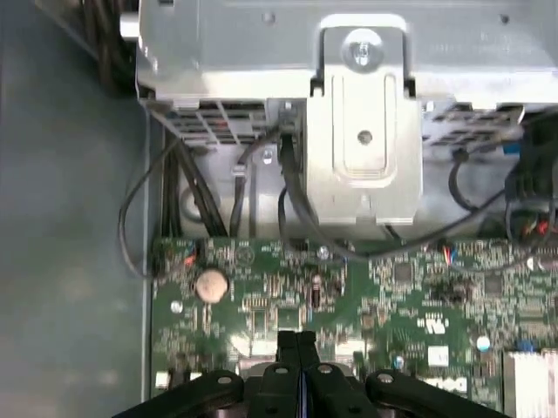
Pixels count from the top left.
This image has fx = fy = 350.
I need the width of the round coin battery at 210,284. In millimeters, please. Format: JSON
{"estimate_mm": 21}
